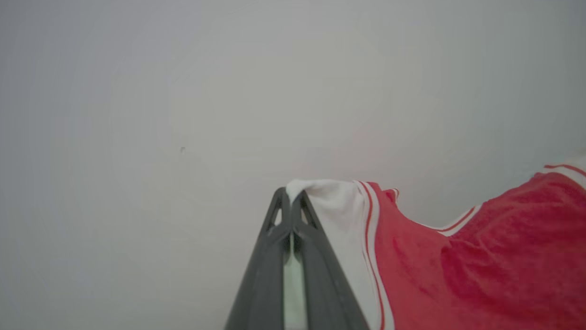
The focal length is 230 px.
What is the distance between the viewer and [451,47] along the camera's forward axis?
0.336m

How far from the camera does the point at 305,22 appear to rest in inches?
13.83

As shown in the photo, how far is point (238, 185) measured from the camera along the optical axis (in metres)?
0.371

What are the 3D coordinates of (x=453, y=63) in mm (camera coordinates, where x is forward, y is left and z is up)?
(336, -240, 152)

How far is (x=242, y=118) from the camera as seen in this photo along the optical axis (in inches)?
14.11

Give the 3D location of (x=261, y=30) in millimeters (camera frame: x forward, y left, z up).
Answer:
(348, 49, 207)

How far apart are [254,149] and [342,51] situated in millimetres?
209

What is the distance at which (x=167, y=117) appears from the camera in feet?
1.104

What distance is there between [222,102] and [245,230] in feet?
0.684

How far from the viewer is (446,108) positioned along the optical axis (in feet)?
1.179

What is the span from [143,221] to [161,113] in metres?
0.166

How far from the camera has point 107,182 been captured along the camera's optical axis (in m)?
0.328

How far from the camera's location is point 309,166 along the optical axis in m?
0.360

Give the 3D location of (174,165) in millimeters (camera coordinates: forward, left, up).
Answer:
(349, 179, -1)

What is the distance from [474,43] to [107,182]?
22.83 inches

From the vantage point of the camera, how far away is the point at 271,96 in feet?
1.182

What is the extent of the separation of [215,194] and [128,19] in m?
0.282

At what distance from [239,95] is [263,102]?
3.8 cm
